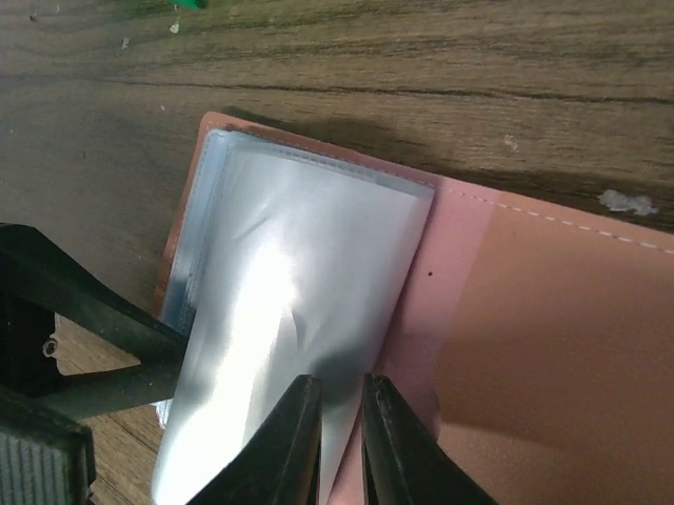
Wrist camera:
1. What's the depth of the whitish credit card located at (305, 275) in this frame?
The depth of the whitish credit card located at (305, 275) is 95 mm.
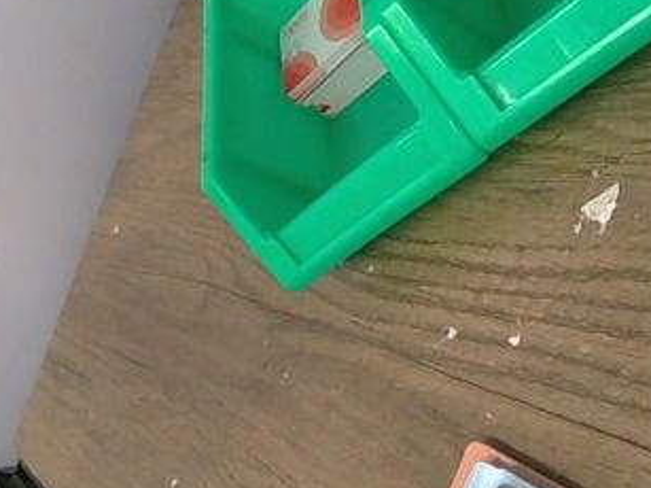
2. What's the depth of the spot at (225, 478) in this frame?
The depth of the spot at (225, 478) is 433 mm.
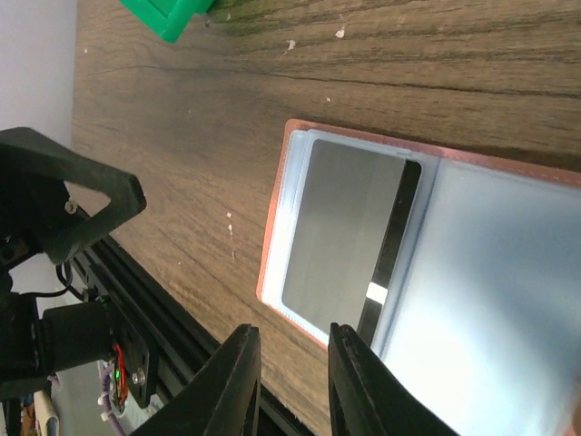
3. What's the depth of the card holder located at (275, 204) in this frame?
The depth of the card holder located at (275, 204) is 190 mm.
